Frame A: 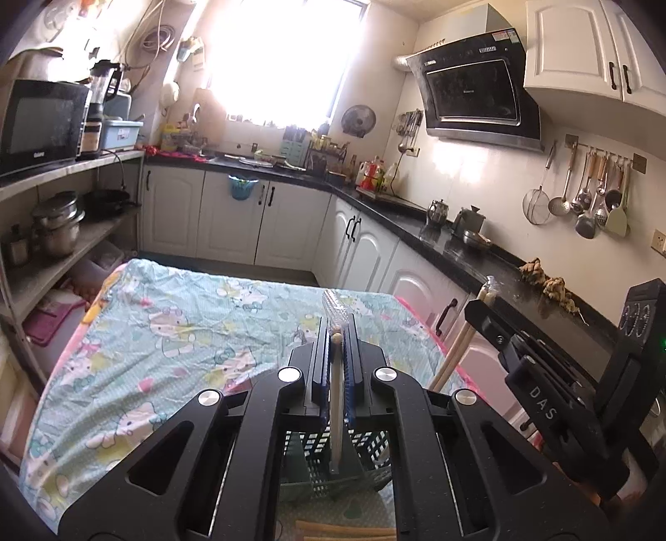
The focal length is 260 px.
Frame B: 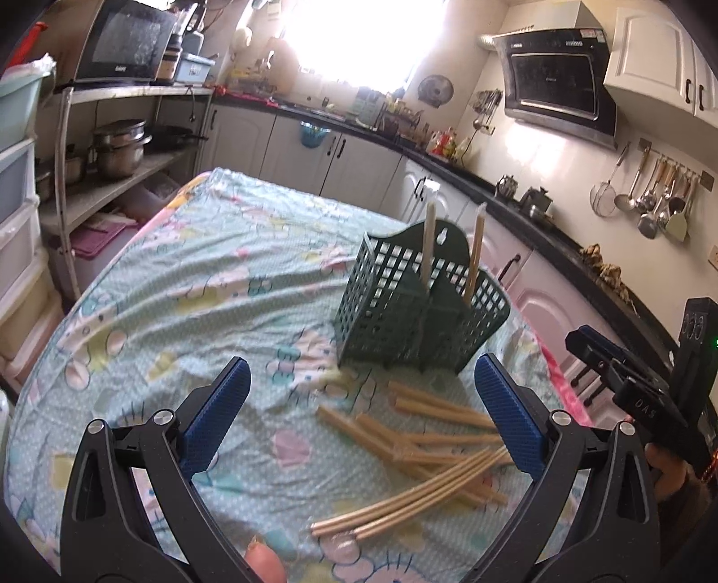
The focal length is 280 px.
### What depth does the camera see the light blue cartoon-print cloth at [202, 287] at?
29.2 centimeters

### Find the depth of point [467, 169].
182.4 centimeters

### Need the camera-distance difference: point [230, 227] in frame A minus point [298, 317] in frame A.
100.2 centimeters

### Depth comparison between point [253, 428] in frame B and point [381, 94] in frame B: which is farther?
point [381, 94] in frame B

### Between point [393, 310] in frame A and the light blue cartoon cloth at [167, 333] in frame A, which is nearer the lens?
the light blue cartoon cloth at [167, 333] in frame A

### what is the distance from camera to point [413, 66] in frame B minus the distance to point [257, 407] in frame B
149.1 centimeters

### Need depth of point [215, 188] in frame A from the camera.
139.8 centimeters

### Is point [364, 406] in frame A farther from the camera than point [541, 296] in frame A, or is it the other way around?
point [541, 296] in frame A

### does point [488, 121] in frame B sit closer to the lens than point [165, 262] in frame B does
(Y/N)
N

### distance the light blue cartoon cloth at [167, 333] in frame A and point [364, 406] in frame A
43.7 centimeters

